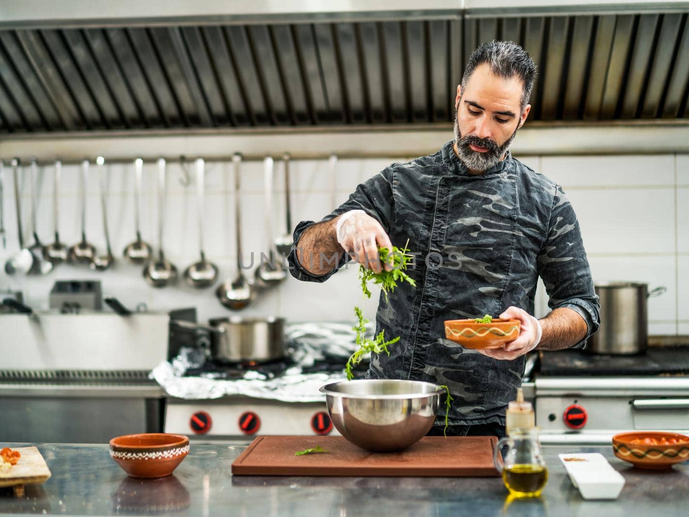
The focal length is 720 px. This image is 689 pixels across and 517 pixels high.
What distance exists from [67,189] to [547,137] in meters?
2.45

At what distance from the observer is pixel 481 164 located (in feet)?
6.71

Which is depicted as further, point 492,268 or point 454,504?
point 492,268

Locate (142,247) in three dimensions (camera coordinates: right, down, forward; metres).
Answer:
(-1.03, -0.06, 3.66)

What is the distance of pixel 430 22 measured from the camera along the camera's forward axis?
10.4ft

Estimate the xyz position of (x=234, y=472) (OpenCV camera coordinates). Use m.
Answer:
(-0.24, 0.47, 1.60)

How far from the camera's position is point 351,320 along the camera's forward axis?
360cm

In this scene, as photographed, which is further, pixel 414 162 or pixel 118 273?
pixel 118 273

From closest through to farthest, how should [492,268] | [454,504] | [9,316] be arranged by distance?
[454,504], [492,268], [9,316]

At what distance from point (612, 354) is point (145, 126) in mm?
2498

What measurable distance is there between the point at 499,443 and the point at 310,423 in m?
1.53

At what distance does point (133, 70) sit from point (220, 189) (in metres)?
0.70

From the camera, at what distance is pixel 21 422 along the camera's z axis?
3.04m

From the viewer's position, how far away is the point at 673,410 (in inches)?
109

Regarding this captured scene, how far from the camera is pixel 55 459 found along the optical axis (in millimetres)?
1784

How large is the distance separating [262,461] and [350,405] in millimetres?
244

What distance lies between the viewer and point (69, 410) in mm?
2997

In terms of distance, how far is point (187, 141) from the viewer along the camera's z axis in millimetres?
3630

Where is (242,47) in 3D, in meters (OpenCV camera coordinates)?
(-0.47, -0.97, 3.32)

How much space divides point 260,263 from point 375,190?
5.14 ft

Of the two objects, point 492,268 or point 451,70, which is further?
point 451,70

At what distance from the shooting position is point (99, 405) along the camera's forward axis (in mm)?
2980

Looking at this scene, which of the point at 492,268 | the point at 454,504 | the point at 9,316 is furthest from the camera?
the point at 9,316
